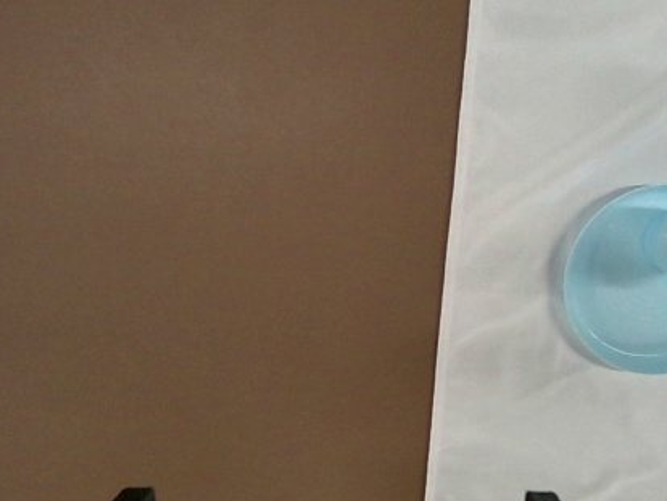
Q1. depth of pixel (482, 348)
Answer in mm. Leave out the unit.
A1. 611

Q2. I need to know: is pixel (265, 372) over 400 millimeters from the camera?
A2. yes

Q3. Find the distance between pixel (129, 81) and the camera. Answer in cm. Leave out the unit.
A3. 61.1

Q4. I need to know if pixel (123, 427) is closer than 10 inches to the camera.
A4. no

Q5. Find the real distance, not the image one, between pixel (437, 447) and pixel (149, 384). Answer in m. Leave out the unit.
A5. 0.305

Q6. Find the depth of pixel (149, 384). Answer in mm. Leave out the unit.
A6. 651

